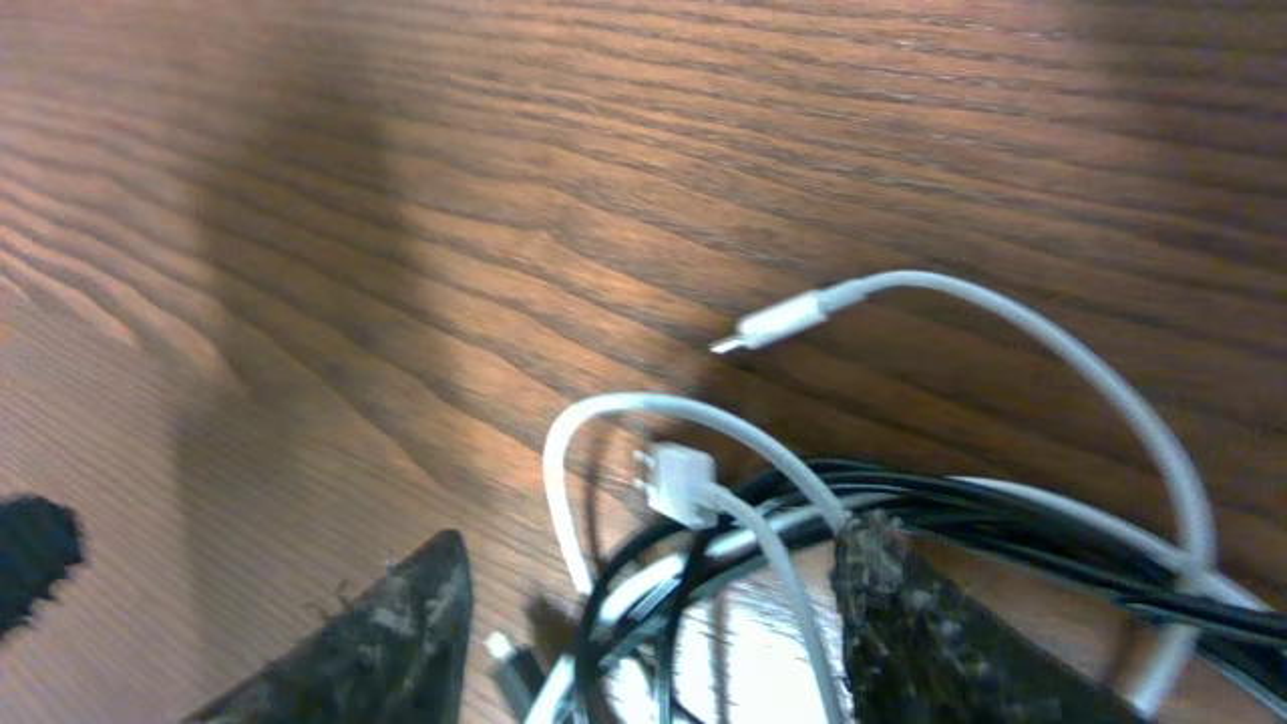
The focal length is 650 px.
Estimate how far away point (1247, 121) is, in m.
0.11
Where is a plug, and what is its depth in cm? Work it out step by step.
Pixel: (676, 465)
Edges: (676, 445), (676, 519)
Span in pixels = 519 - 445 = 74 px
Real span ≈ 1.6 cm
Depth = focal length * real span / span in pixels = 650 * 1.6 / 74 = 14.1 cm
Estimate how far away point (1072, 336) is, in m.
0.12
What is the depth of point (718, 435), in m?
0.14
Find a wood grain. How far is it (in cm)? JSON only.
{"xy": [395, 220], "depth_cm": 18.6}
